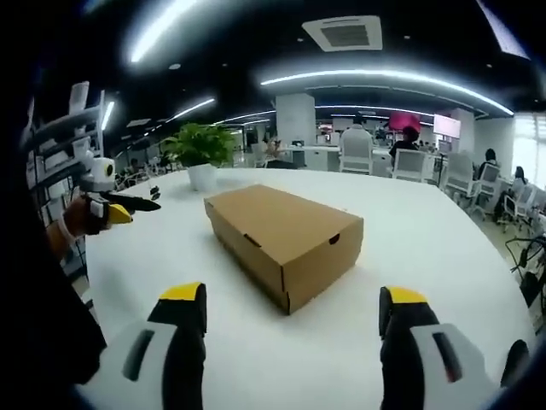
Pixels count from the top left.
Question: Next: the box @ (286, 237) or the plant @ (200, 154), which is closer to the camera?
Answer: The box

Question: Estimate how far the plant @ (200, 154) lies from the box @ (286, 237) in the physical scene. (in metres)
Answer: ~0.655 m

Question: So how far is point (330, 127) from point (341, 120) (metres)?
Answer: ~0.435 m

